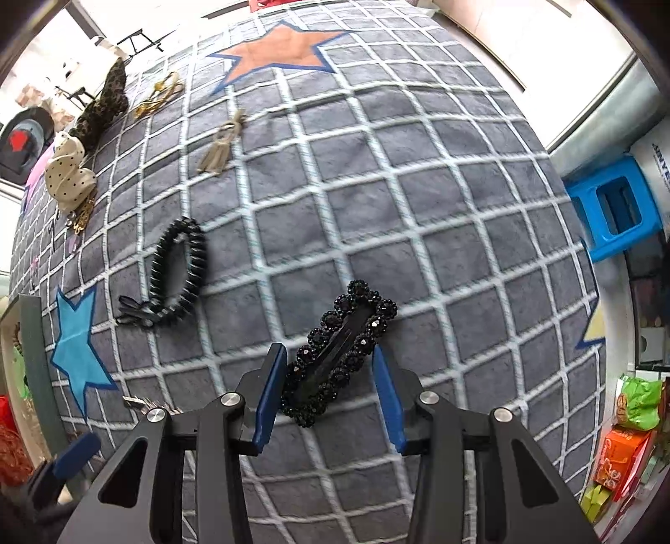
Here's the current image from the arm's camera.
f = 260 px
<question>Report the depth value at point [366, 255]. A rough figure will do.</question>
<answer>Approximately 134 millimetres</answer>
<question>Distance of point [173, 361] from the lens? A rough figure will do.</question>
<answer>Approximately 134 millimetres</answer>
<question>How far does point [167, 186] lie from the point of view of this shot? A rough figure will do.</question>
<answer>Approximately 150 millimetres</answer>
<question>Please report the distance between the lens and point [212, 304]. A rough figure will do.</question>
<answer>Approximately 136 millimetres</answer>
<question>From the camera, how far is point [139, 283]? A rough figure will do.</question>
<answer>Approximately 142 millimetres</answer>
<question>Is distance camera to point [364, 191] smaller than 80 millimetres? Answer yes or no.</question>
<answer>No</answer>
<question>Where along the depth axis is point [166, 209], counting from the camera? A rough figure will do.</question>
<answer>Approximately 148 millimetres</answer>
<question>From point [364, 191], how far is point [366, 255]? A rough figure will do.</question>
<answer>Approximately 38 millimetres</answer>
